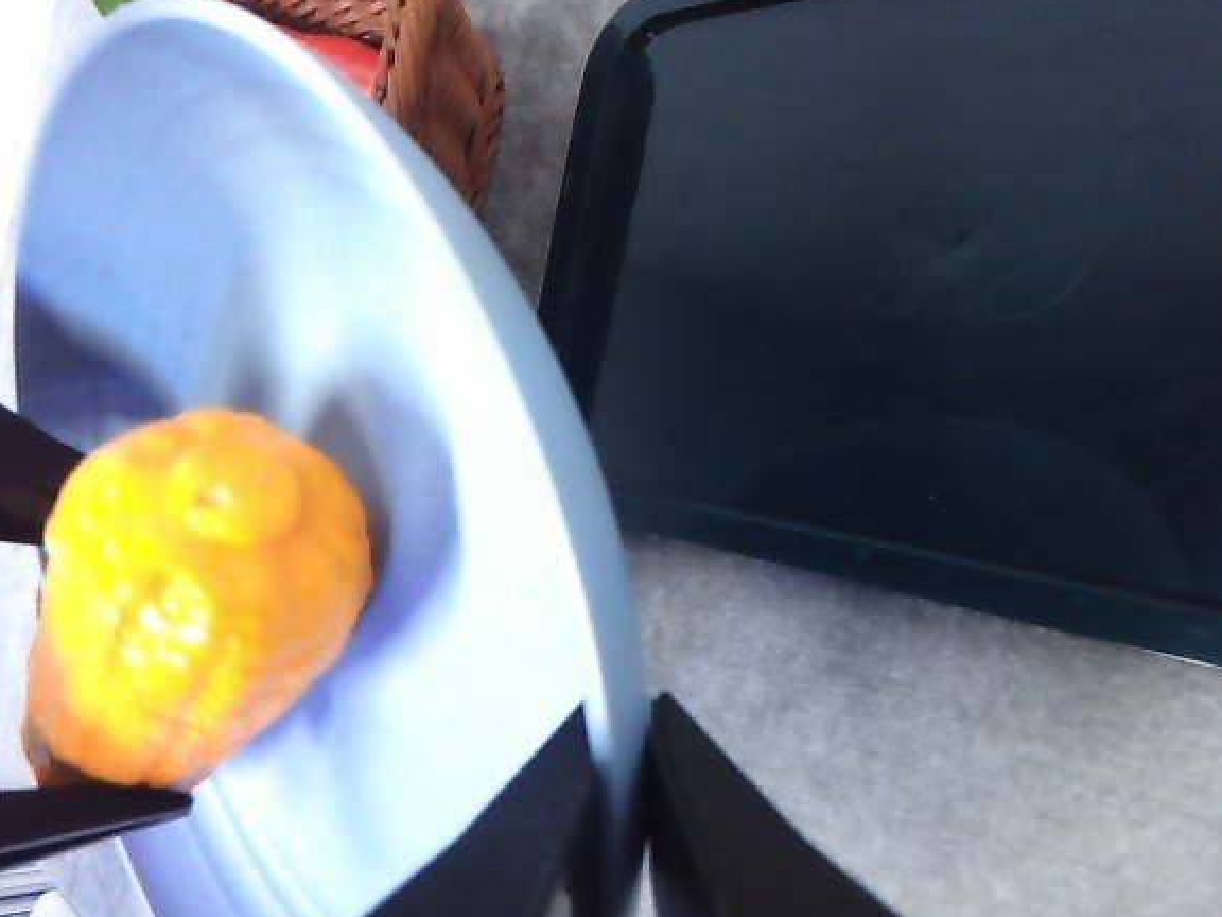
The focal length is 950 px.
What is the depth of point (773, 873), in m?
0.078
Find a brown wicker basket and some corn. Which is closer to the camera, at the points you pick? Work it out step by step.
Brown wicker basket: at (425, 49), depth ~ 28.2 cm
Corn: at (191, 593), depth ~ 13.7 cm
Comparison: 13.7 < 28.2
Answer: corn
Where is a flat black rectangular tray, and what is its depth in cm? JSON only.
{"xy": [947, 287], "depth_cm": 23.3}
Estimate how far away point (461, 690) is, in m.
0.144
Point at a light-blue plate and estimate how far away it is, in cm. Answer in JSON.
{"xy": [249, 245], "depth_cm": 16.1}
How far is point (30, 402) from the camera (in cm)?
21.0
